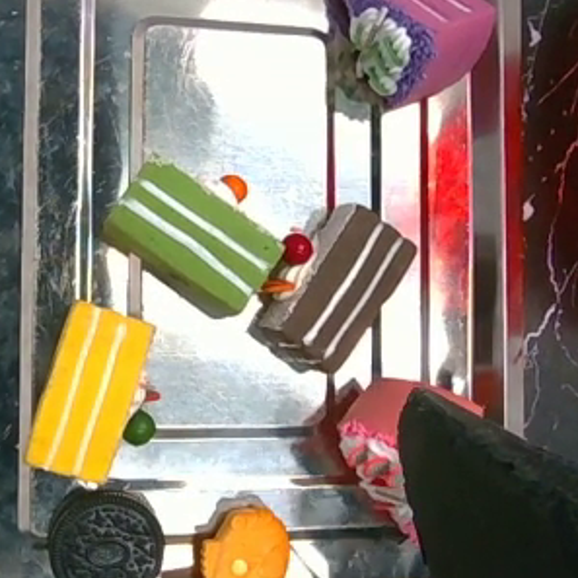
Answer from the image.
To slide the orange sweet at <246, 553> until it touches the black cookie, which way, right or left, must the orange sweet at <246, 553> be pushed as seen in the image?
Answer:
Left
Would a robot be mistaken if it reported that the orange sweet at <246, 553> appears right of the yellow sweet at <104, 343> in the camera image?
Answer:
No
